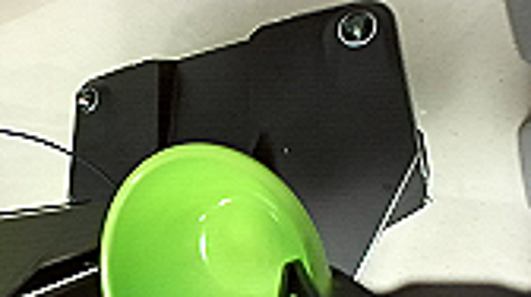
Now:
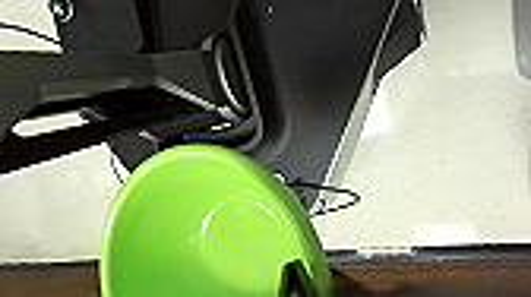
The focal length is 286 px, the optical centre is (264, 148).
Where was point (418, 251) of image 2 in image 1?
out of view
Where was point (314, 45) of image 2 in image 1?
[324, 194]
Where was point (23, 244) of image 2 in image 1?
out of view
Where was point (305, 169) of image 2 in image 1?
out of view
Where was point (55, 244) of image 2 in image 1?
out of view
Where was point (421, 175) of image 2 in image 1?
out of view
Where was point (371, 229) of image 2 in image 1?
out of view
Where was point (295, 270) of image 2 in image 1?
on the gripper
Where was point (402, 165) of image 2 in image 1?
out of view
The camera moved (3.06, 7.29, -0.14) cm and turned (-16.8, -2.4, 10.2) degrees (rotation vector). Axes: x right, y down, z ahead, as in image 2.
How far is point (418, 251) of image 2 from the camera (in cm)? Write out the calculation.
Match in image 1: out of view, so can't triangulate
Estimated depth ≈ 72.4 cm
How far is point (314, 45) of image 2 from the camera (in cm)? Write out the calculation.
Match in image 1: (324, 194)
Lens distortion: small
Corrected for the turn = (324, 194) rotated by (16.8, 2.4, -10.2) degrees = (337, 97)
Parallax in y = 97 - 45 = 52 px
Pixels from centre = 97 - 148 = -51 px
Depth = (focal length · move down - pixels from centre · move ahead) / parallax = (286 · 7.29 - (-51) · (-0.14)) / 52 = (2084.94 - 7.14) / 52 = 2077.8 / 52 = 40.0 cm
